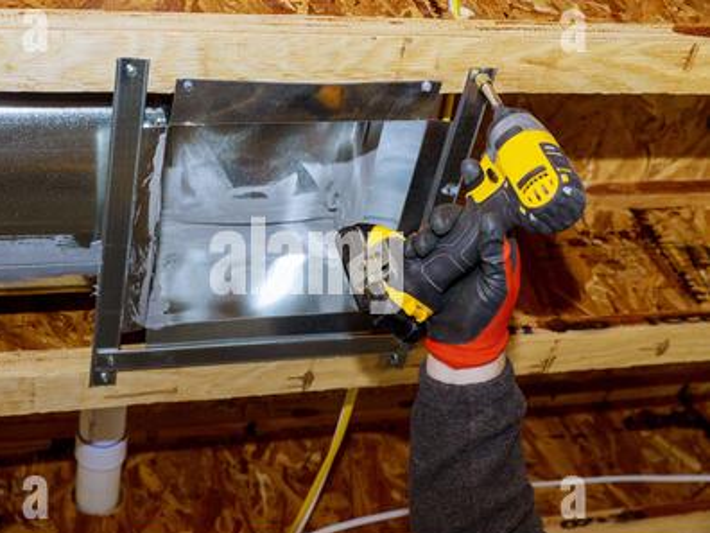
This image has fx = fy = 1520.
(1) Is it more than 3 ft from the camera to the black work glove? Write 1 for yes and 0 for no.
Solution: 1
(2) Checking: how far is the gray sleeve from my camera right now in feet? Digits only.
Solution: 4
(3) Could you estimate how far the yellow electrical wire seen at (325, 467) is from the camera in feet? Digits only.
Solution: 6
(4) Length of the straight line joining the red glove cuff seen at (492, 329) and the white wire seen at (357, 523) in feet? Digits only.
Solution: 3
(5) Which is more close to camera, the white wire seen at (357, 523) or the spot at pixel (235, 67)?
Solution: spot at pixel (235, 67)
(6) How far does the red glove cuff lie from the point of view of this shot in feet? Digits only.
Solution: 4
